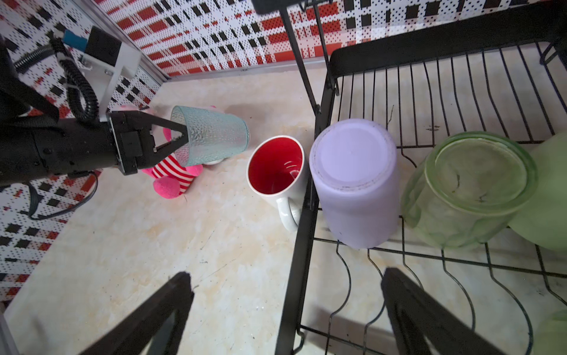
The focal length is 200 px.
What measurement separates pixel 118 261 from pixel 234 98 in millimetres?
419

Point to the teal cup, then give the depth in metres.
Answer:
[211,135], 0.316 metres

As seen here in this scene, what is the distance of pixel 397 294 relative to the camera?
86mm

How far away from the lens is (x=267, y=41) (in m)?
0.511

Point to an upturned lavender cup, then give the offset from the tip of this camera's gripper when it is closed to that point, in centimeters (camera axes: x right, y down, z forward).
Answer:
(356, 181), offset (4.8, -4.6, 4.0)

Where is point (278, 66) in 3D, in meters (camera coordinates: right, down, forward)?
(-0.019, -0.253, 0.499)

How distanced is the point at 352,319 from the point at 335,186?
17.2 centimetres

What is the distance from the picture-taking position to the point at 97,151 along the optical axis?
22.4cm

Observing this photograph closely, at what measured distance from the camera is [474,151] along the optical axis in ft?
0.508

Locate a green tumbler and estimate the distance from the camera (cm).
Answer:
[469,190], 14.6 cm

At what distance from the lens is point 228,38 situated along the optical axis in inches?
21.20

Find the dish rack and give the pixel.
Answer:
(307, 245)

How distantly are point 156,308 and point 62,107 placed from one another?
788 mm

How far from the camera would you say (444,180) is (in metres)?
0.155

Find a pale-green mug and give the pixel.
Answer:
(549, 200)

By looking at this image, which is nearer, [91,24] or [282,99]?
[282,99]

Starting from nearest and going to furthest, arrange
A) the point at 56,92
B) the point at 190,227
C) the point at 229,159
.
the point at 190,227 → the point at 229,159 → the point at 56,92

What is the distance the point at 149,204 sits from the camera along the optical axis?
1.467 ft

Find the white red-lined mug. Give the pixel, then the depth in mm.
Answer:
[275, 172], 311 mm

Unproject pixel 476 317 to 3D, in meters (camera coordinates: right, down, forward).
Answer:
(0.182, 0.127, 0.189)

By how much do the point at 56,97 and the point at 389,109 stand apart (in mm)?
834

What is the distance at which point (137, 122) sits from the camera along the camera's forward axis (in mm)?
238

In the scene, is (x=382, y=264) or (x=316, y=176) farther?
(x=382, y=264)
